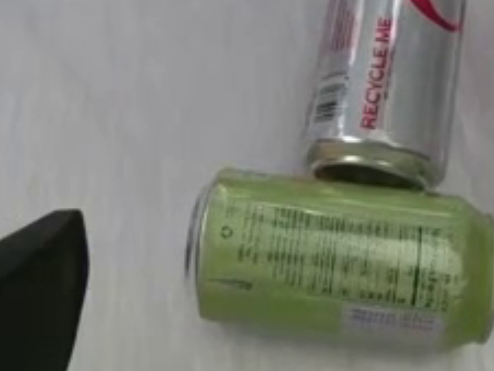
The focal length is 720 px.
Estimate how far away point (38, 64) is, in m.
0.39
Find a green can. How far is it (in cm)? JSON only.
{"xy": [326, 257], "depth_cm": 27.5}
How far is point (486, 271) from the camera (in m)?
0.27
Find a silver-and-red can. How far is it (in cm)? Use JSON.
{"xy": [380, 119], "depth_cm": 29.5}
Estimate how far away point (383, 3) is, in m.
0.31
